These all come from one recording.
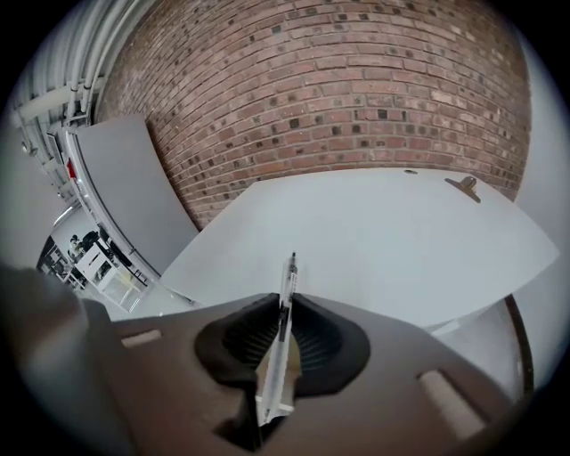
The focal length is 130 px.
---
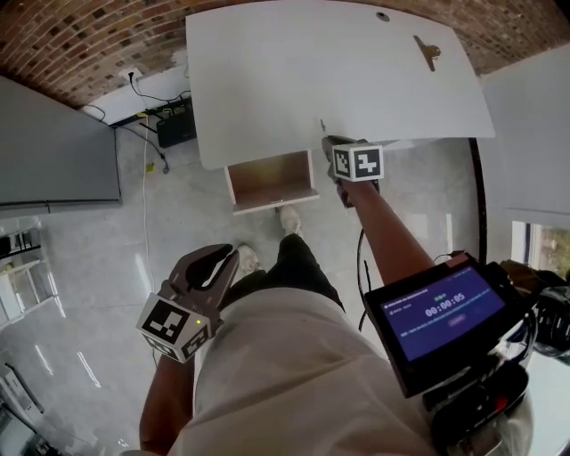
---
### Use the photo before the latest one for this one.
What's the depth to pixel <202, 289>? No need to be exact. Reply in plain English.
About 21 cm.

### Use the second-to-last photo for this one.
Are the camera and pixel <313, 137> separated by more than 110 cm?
No.

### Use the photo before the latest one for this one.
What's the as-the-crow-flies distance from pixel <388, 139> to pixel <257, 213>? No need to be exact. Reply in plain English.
It's about 62 cm.

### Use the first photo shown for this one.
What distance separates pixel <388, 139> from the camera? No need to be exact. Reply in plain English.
Roughly 43 cm from the viewpoint.

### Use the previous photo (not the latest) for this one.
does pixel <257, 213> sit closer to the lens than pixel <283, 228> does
No.

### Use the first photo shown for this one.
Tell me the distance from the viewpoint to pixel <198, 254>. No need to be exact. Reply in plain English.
Somewhere near 30 cm.

